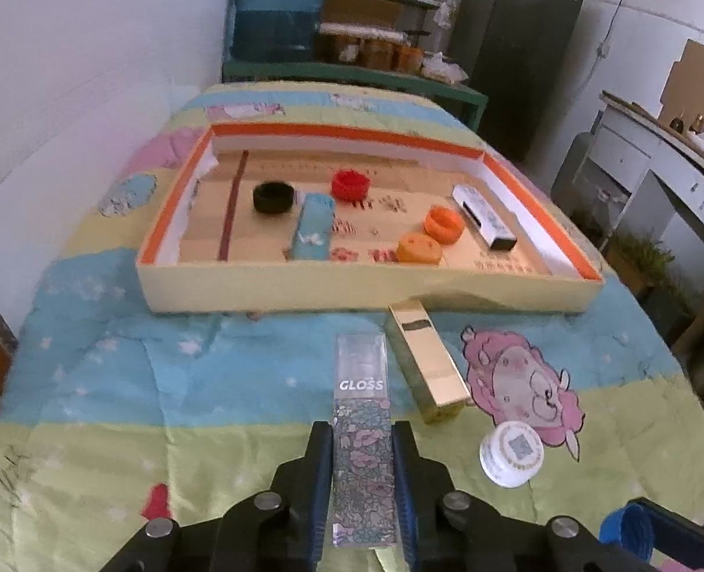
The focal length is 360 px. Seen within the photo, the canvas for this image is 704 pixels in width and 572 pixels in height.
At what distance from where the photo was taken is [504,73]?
170.8cm

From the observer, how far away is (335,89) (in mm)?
649

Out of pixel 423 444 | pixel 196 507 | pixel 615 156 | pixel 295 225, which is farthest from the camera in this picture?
pixel 615 156

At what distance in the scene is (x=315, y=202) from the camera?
9.54 inches

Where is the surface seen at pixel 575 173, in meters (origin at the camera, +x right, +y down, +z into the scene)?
(1.041, -0.578, 1.409)

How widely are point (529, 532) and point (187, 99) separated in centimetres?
70.3

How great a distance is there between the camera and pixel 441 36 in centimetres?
169.2

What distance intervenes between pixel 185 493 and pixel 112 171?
0.318 m

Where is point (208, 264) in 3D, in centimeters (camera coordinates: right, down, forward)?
(-6.6, -1.2, 15.7)

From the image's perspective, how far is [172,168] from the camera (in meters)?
0.301

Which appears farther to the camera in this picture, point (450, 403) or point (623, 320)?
point (623, 320)

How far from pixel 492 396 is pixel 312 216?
154 millimetres

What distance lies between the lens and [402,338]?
0.547ft

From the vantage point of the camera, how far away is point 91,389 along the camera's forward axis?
0.429 ft

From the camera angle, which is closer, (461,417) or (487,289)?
(461,417)

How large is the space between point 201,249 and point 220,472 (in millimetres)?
140

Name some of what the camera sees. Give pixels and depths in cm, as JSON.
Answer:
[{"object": "gloss box", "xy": [363, 440], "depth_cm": 10.8}, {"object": "tray", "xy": [368, 291], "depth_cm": 18.5}]

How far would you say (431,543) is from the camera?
6.0cm
